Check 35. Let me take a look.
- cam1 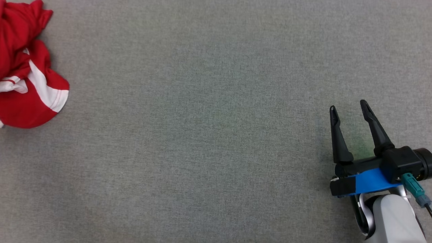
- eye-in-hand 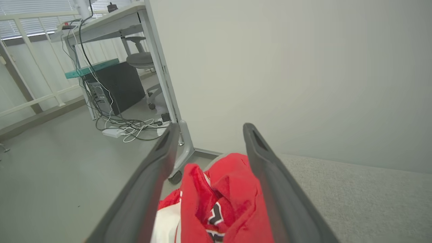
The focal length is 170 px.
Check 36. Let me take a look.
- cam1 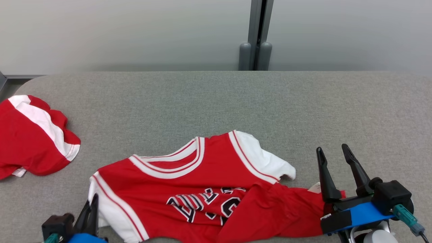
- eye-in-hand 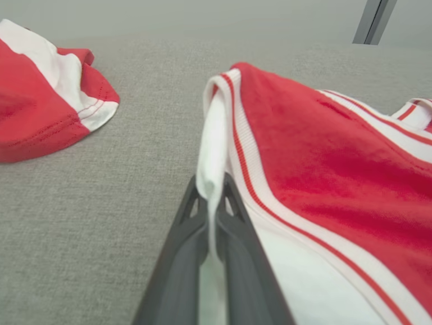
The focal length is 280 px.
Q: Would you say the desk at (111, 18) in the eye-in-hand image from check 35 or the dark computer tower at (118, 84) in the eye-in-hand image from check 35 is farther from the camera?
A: the dark computer tower
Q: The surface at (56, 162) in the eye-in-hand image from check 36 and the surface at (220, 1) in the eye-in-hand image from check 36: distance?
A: about 55.4 cm
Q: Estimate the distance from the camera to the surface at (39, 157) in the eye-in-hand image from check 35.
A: about 126.4 cm
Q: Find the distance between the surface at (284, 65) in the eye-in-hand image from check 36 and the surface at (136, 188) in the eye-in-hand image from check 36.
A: about 21.4 cm
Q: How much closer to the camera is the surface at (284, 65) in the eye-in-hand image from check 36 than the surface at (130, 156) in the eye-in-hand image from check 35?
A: 76.1 cm
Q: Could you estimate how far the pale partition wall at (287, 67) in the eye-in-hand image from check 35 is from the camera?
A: about 49.3 cm
